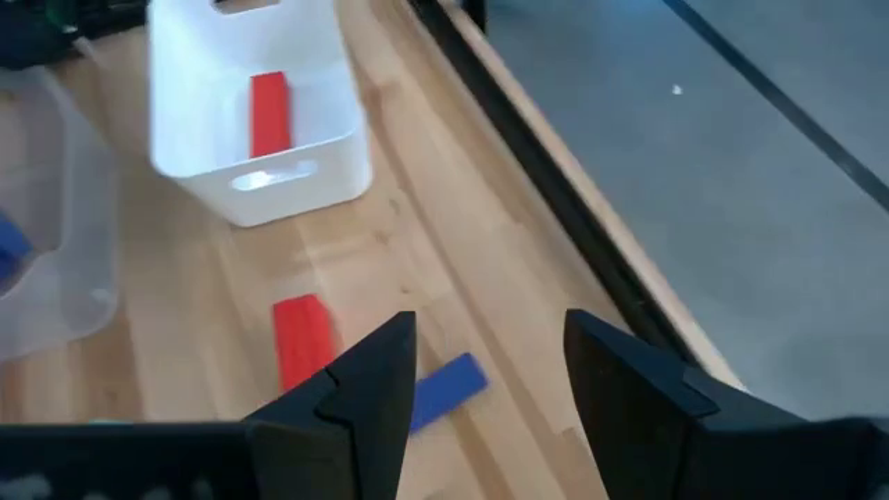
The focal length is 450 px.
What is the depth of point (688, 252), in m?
1.323
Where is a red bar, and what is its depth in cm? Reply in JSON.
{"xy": [303, 342], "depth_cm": 28.6}
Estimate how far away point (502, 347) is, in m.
0.314
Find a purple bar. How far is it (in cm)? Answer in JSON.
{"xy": [447, 389], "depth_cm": 28.8}
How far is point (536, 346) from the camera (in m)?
0.314
